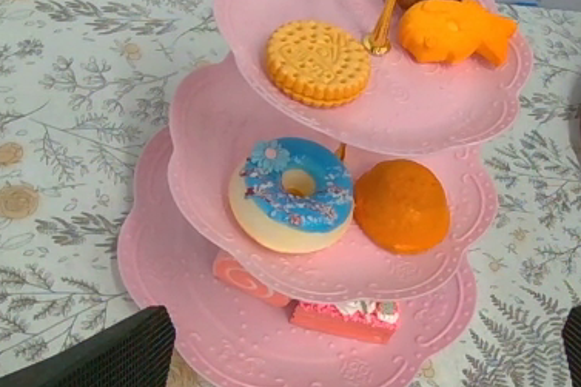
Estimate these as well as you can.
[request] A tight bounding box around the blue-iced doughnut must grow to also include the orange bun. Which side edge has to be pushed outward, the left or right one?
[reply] right
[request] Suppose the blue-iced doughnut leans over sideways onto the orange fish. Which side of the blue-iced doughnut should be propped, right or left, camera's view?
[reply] right
